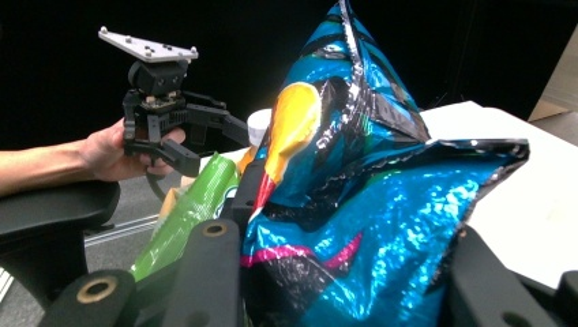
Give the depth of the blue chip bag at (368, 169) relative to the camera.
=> Approximately 7 centimetres.
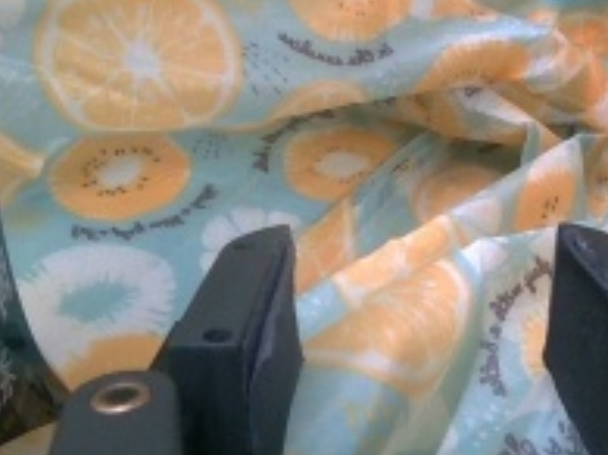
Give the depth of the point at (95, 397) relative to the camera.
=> Approximately 7 centimetres.
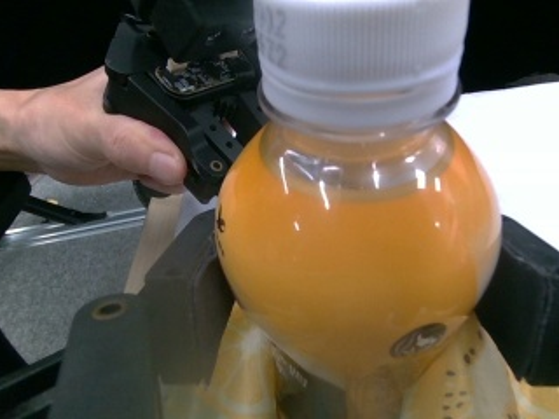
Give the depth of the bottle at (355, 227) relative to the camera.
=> Approximately 5 centimetres.
